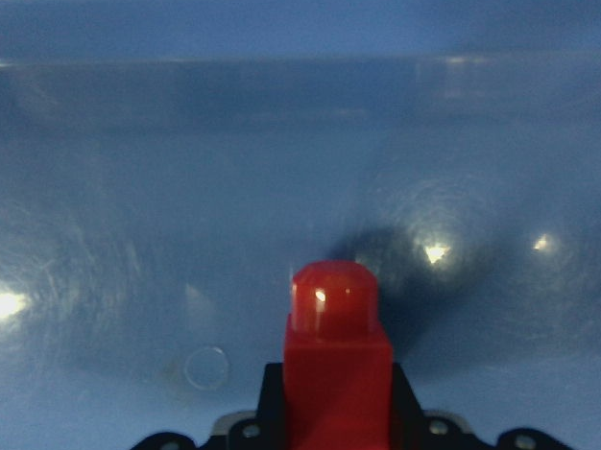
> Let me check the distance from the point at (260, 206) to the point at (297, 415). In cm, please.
About 7.0 cm, straight-line.
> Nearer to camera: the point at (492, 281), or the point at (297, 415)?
The point at (297, 415), by the look of it.
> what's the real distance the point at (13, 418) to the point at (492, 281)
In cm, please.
The distance is about 18.5 cm.
